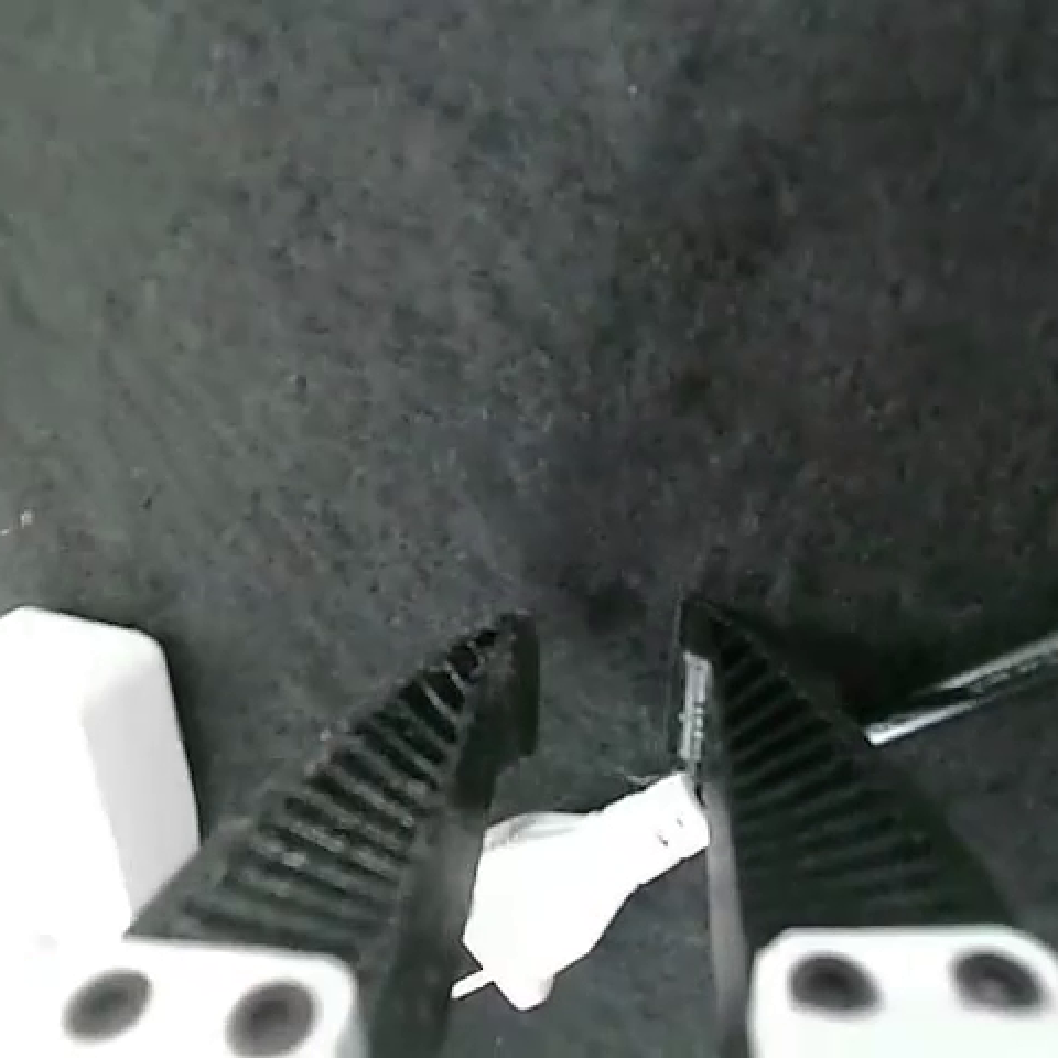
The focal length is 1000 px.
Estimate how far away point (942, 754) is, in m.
0.12
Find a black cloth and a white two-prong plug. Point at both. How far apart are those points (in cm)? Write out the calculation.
Black cloth: at (583, 263), depth ≈ 11.3 cm
White two-prong plug: at (569, 871), depth ≈ 13.4 cm
Offset across the image ≈ 7.6 cm
Depth offset = 13.4 − 11.3 = 2.1 cm
Straight-line distance = √(offset across the image² + depth offset²) = √(7.6² + 2.1²) = 7.9 cm
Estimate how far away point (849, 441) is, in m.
0.11
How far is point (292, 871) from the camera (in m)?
0.09
